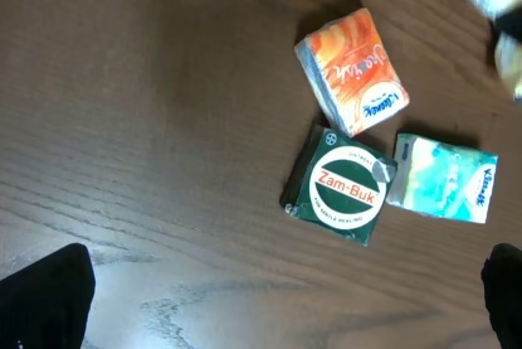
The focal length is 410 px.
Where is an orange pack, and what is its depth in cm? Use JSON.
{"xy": [361, 95], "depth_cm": 27.0}
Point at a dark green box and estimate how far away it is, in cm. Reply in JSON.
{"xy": [341, 178], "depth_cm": 27.3}
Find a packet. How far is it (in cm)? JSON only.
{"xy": [442, 187], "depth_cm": 28.8}
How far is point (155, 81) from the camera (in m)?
0.26
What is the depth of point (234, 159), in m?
0.28
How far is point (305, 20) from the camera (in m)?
0.29
